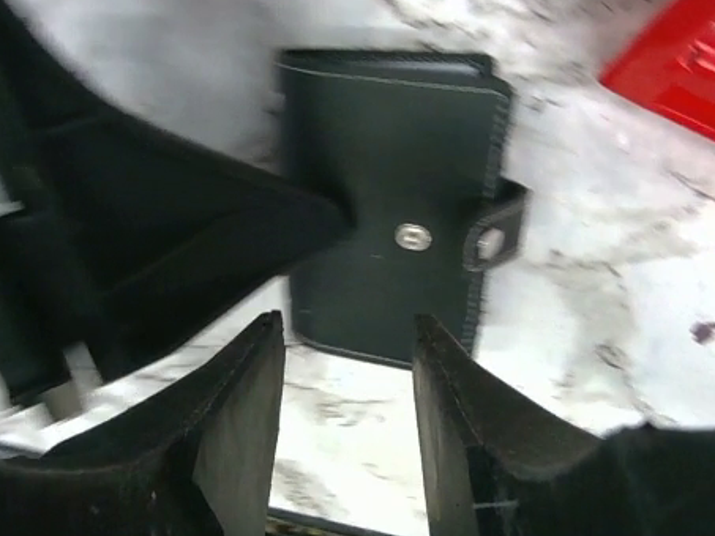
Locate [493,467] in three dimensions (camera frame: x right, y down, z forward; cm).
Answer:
(1.3, 2.0, 6.1)

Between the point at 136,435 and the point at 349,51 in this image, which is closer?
the point at 136,435

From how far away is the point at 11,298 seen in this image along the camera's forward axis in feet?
0.44

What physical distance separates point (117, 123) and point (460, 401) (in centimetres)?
10.5

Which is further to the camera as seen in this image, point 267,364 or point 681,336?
point 681,336

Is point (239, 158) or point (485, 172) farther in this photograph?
point (239, 158)

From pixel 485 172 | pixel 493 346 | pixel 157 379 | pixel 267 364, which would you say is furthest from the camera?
pixel 157 379

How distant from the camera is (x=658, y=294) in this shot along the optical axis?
0.22m

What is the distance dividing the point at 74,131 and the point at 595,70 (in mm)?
151

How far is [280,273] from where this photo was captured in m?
0.19

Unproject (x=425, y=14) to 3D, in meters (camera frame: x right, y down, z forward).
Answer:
(0.022, -0.081, 0.194)

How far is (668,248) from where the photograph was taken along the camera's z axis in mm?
209

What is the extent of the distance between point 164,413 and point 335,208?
11.6 cm

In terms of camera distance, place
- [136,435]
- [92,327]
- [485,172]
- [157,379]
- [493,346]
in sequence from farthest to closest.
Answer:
[157,379] > [493,346] > [485,172] > [92,327] > [136,435]

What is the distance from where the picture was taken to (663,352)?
22.7cm

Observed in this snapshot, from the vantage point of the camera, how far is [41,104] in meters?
0.13

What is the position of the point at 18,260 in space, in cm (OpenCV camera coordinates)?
(-7.4, -0.2, 13.6)

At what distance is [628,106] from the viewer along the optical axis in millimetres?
192

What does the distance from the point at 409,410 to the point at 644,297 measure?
0.11m

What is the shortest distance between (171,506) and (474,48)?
170 mm

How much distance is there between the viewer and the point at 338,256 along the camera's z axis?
0.21m

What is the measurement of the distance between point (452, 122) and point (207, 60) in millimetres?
95

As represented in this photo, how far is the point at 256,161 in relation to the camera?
23.2cm
